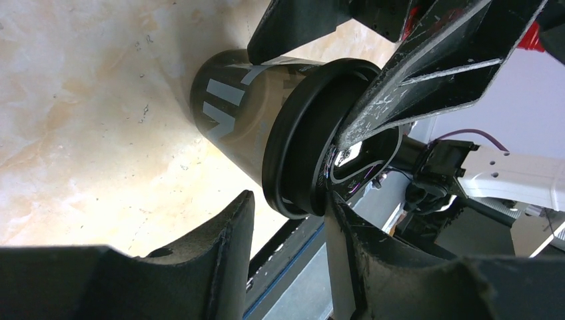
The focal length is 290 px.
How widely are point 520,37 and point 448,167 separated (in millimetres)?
365

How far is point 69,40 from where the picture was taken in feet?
0.409

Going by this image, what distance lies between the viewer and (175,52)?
16.3 cm

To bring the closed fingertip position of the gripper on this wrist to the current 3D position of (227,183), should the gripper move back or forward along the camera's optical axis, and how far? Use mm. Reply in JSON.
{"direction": "forward", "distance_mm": 99}

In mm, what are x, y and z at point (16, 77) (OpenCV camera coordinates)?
(-111, -34, 117)

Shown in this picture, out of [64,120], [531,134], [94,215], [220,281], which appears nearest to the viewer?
[220,281]

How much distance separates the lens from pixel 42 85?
0.124 meters

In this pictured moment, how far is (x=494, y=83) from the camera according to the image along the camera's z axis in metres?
0.636

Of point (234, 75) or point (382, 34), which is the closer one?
point (234, 75)

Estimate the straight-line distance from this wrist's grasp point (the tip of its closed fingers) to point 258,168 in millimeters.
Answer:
24

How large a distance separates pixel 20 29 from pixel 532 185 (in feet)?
1.589

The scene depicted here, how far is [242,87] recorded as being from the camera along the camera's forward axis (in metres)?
0.146

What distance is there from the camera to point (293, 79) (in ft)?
0.428

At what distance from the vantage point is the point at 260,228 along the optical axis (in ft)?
1.067

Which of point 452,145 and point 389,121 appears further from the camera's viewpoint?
point 452,145

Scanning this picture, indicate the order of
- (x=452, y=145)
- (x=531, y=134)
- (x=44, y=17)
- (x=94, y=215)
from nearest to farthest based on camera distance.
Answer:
(x=44, y=17) < (x=94, y=215) < (x=452, y=145) < (x=531, y=134)

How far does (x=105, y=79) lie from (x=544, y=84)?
756 millimetres

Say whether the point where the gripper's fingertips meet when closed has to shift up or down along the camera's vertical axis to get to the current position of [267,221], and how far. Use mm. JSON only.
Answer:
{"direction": "down", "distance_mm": 50}

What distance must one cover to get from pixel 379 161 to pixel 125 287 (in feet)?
0.474

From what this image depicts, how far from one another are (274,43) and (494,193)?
396 millimetres

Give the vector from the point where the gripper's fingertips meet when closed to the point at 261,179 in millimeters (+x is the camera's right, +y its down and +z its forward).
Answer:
(-12, -11, -18)

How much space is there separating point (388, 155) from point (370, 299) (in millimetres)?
114

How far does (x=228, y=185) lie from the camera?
0.250 m

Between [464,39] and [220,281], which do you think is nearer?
[220,281]

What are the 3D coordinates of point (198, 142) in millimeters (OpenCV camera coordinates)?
(-63, -13, 204)

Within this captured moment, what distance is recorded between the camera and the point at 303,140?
0.122m

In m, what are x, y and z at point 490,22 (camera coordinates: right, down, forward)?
(0.084, -0.057, 0.118)
